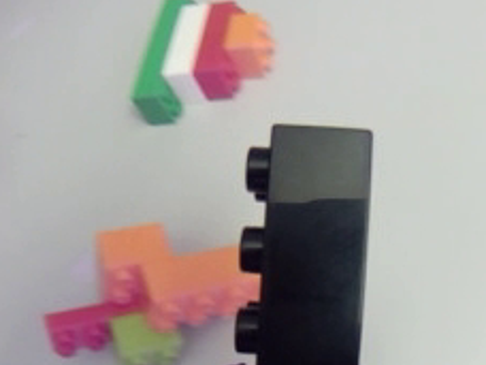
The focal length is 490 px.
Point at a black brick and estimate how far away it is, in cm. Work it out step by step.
Pixel: (308, 284)
Edge pixels: (260, 290), (362, 296)
Size in pixels = √((362 − 260)² + (296 − 290)²) = 102 px
Physical size ≈ 2.2 cm
Distance from the camera = focal length × physical size / size in pixels = 490 × 2.2 / 102 = 10.6 cm
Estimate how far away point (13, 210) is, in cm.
30.7
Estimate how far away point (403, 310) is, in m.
0.234
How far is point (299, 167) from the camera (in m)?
0.102
